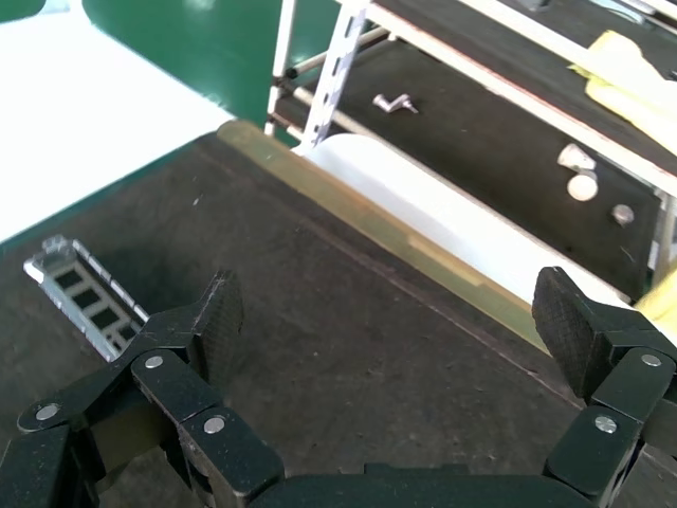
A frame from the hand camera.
Determine whether the surface at x=163, y=79 is positioned at a distance of less than 300 mm from the camera. Reply YES or NO. Answer: NO
Can you measure the surface at x=285, y=366 to the surface at x=163, y=79? Answer: roughly 513 mm
Say which is nearer to the lens: the surface at x=557, y=346 or the surface at x=29, y=210. Answer: the surface at x=557, y=346
Roughly how much farther back than the surface at x=285, y=366 is the surface at x=365, y=147? Answer: roughly 248 mm
How far does the surface at x=322, y=465 lie from the point of view of this shot? Answer: roughly 277 mm
What distance is the surface at x=572, y=329 from the camera at? Answer: roughly 130 mm
